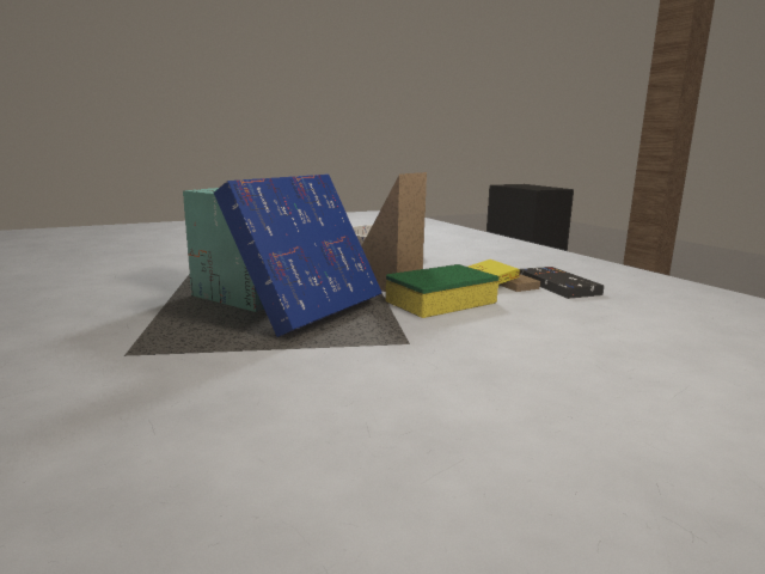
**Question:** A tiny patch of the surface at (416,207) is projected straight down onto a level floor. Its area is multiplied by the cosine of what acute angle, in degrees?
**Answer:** 90

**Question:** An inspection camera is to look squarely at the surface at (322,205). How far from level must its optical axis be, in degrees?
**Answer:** 30

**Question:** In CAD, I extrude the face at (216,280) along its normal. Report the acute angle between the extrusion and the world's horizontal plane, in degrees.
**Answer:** 0

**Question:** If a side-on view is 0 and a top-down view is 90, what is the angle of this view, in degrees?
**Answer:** 15

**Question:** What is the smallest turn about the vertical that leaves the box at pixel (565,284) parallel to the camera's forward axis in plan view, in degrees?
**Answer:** 20

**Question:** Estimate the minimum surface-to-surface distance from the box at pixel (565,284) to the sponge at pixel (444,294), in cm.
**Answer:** 9

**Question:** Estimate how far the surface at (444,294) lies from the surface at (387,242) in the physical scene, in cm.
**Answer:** 11

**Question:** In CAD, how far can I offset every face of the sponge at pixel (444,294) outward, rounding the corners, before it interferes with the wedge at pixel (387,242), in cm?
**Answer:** 2

